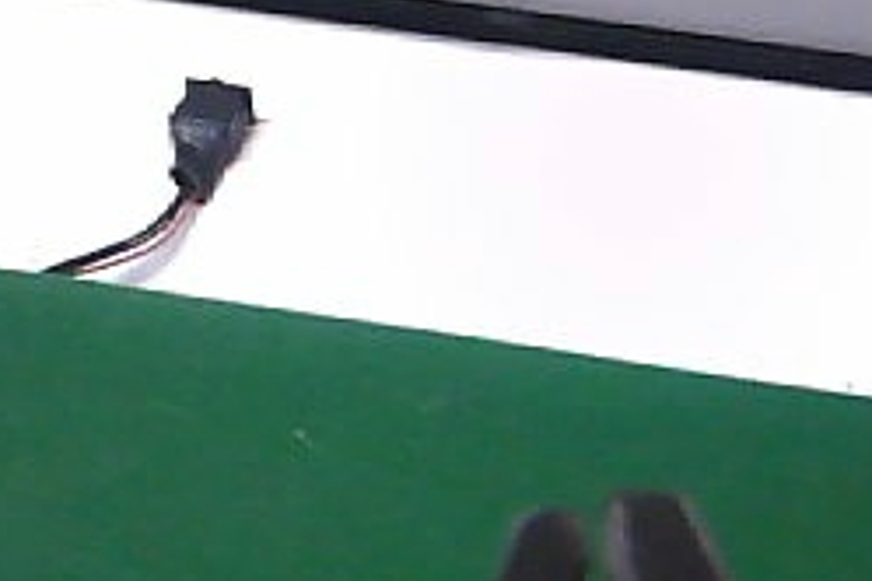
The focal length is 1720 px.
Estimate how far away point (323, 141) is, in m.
0.53
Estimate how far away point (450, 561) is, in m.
0.34
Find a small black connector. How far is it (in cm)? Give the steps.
Position in the image: (211, 124)
Opposite edges: (180, 184), (228, 87)
Apparent size = √((228 − 180)² + (184 − 87)²) = 108 px
Actual size ≈ 3.4 cm
Depth = focal length × actual size / apparent size = 1720 × 3.4 / 108 = 54.1 cm
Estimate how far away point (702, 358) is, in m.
0.47
